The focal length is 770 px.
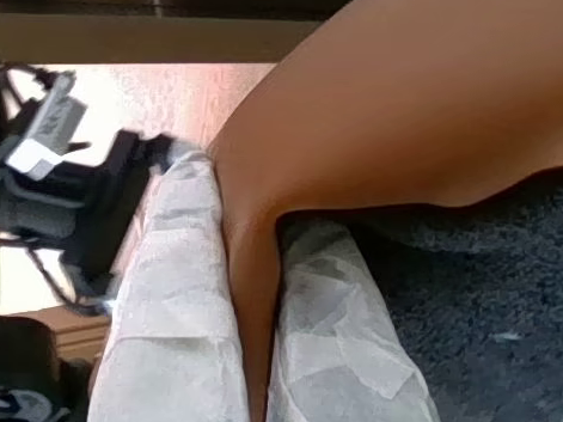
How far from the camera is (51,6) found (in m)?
0.644

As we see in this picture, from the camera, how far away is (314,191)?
0.373 ft

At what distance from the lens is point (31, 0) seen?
638 millimetres

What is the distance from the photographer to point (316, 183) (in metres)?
0.114

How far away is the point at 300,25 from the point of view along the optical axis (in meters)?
0.773
